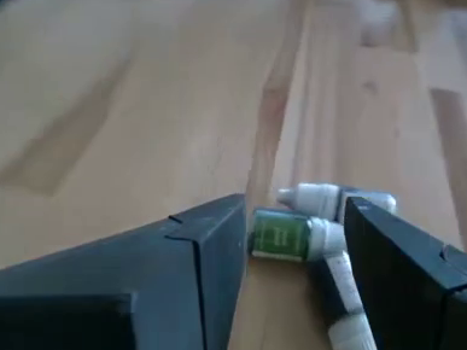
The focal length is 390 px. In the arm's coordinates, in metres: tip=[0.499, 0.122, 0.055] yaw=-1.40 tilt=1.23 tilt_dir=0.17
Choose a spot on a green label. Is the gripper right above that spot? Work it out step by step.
Green label: at (281, 235)
Going straight down, the gripper lands at: (290, 308)
Offset right in the picture ≈ -0.002 m
Offset up in the picture ≈ 0.022 m
Picture right, in the arm's axes = (cos(yaw), sin(yaw)) = (cos(-1.40), sin(-1.40)) = (0.170, -0.985)
Picture up, in the arm's axes = (-sin(yaw), cos(yaw)) = (0.985, 0.170)
Move = offset right * picture right + offset up * picture up = -0.002 * (0.170, -0.985) + 0.022 * (0.985, 0.170) = (0.021, 0.006) m
New position = tip + move = (0.499, 0.122) + (0.021, 0.006) = (0.520, 0.128) m
Distance to move = sqrt(0.021^2 + 0.006^2) = 0.022 m
Lined up (within 0.02 m)? 0.022 >= 0.02, so no
